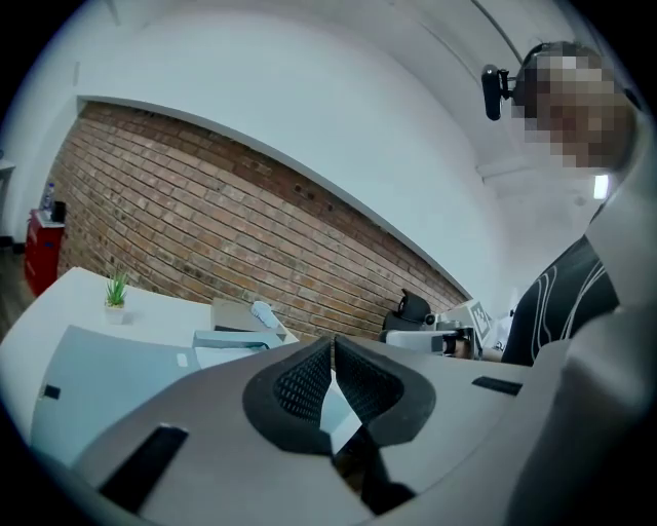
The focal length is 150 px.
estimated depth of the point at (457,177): 101 cm
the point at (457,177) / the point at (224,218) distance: 171 cm
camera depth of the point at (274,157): 61 cm
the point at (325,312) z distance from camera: 83 cm
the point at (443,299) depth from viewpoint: 126 cm
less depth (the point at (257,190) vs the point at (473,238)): the point at (257,190)
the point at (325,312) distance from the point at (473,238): 153 cm
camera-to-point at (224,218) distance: 61 cm
